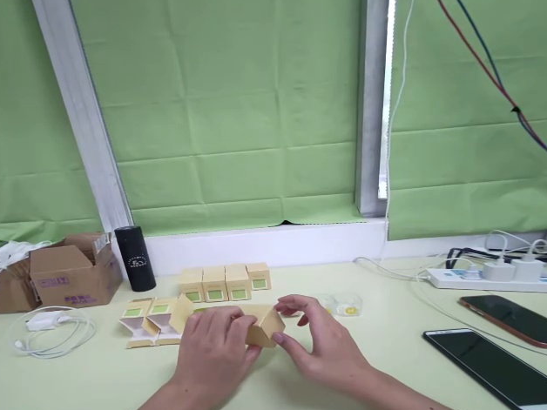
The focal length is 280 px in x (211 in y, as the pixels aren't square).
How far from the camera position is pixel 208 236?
0.808 meters

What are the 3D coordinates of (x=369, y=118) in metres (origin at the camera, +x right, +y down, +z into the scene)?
(0.242, -0.296, 0.846)

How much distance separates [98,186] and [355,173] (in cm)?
76.9

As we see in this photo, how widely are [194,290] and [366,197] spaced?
623mm

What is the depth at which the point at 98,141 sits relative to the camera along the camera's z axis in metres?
0.721

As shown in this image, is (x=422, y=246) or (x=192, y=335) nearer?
(x=192, y=335)

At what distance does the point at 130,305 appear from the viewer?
1.658 feet

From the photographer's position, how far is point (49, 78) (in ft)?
2.194

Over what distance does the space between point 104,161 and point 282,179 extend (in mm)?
524

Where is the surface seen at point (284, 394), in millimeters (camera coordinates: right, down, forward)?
(16, 325, 332)

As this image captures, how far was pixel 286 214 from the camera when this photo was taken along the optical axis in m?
0.901

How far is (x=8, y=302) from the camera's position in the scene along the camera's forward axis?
54.1 centimetres

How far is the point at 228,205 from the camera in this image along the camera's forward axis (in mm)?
861

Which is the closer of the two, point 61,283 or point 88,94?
point 61,283

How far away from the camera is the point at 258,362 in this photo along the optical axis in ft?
1.292

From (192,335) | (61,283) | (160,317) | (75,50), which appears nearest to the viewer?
(192,335)

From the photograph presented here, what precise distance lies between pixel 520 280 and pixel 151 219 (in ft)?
3.004

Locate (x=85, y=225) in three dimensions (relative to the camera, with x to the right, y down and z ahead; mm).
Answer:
(-586, 82, 775)

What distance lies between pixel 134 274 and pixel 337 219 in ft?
2.076

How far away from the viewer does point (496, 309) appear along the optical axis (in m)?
0.708

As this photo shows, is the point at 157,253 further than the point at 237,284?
Yes

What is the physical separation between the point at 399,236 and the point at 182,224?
2.057 ft

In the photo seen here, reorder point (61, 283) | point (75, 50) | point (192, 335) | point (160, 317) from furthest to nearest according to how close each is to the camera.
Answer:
1. point (75, 50)
2. point (61, 283)
3. point (160, 317)
4. point (192, 335)
